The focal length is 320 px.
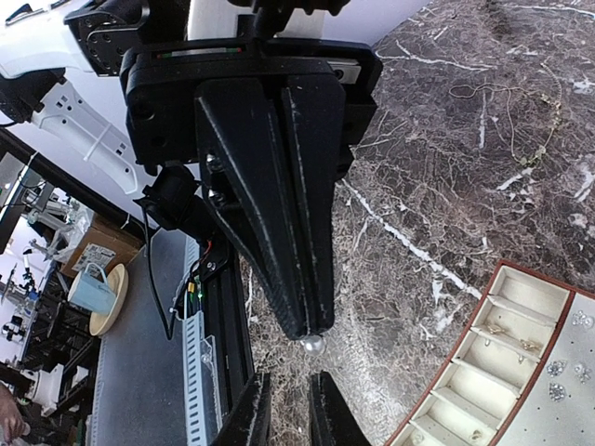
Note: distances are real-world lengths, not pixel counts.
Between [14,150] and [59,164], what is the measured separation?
12.2 centimetres

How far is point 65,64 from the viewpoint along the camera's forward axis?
19.8 cm

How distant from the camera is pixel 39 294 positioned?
2500 millimetres

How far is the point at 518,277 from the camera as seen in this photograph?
180 millimetres

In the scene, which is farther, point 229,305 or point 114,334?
point 114,334

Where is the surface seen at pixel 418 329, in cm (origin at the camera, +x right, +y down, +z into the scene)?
(10.2, 8.3, 22.7)

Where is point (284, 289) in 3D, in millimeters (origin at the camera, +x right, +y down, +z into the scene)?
(-1, 18, 87)

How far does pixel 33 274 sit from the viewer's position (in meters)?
2.595

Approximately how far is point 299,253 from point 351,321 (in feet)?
0.679

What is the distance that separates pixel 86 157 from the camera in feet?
1.165

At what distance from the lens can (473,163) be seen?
0.874 feet

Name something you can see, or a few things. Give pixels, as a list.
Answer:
- thin chain [493,89]

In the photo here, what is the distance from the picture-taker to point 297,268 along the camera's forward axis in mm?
88

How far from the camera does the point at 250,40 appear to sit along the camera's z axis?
10.1 cm

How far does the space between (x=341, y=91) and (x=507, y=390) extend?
20.6 centimetres

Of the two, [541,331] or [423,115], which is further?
[423,115]

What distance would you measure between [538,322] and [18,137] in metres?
0.877

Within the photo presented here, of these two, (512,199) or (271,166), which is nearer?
(271,166)
